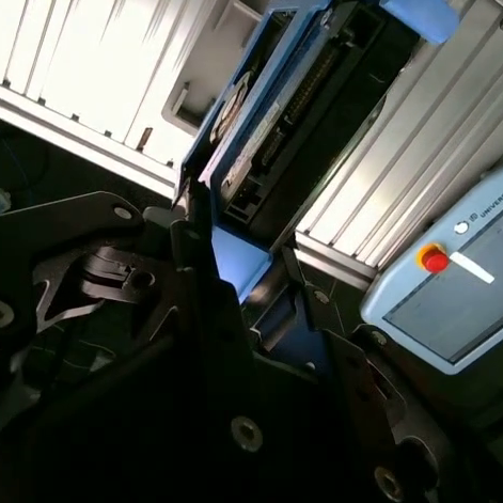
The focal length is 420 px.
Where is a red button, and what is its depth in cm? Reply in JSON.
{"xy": [436, 261], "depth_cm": 51.9}
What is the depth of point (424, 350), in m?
0.622
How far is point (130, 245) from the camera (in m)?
0.109
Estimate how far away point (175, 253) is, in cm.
10.6
